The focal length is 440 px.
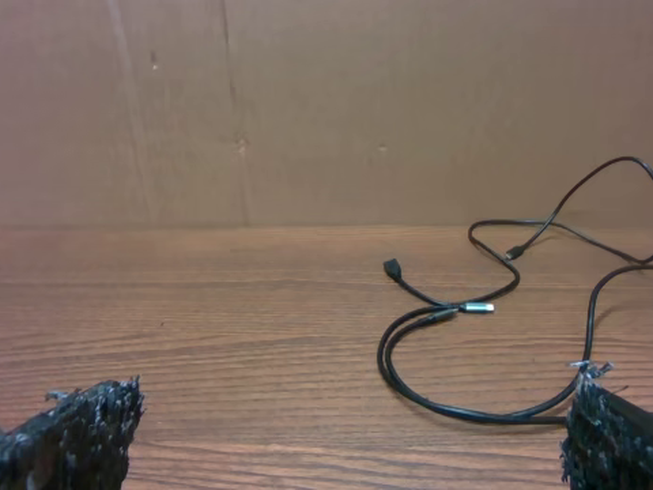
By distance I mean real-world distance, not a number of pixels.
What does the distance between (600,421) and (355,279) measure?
413 millimetres

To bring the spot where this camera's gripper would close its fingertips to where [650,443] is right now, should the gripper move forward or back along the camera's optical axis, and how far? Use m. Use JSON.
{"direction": "back", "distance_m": 0.027}

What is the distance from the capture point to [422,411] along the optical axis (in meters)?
0.320

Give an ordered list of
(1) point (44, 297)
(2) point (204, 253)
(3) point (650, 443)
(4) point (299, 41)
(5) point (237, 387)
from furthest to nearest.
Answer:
(2) point (204, 253)
(4) point (299, 41)
(1) point (44, 297)
(5) point (237, 387)
(3) point (650, 443)

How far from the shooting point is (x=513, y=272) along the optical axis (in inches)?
19.14

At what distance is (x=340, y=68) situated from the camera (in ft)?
1.795

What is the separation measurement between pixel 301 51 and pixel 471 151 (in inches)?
9.91

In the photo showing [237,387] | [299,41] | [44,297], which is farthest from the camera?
[299,41]

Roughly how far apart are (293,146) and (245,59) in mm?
121

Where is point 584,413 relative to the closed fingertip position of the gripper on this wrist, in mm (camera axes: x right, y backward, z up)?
(47, 8, 0)

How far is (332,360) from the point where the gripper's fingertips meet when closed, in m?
0.290

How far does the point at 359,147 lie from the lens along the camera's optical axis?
0.586 meters

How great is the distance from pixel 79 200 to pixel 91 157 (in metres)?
0.073

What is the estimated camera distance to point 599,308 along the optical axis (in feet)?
1.369

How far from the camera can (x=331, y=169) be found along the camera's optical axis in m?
0.603

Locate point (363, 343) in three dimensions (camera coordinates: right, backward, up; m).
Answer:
(0.034, -0.394, -0.088)

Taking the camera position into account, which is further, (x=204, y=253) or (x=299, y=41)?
(x=204, y=253)

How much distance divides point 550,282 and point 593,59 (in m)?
0.279

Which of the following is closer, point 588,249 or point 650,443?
point 650,443

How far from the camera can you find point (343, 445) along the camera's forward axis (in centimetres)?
29.9

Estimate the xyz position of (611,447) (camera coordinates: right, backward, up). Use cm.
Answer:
(5.3, -7.7, -3.7)

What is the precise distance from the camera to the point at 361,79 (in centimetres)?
55.0

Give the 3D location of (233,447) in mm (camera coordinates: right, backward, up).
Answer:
(-63, -305, -138)

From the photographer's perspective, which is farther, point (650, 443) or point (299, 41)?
point (299, 41)

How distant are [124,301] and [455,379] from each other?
346mm

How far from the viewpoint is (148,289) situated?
501 mm

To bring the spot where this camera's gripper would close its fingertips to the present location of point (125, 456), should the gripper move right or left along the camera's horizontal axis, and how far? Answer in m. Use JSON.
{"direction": "left", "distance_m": 0.048}
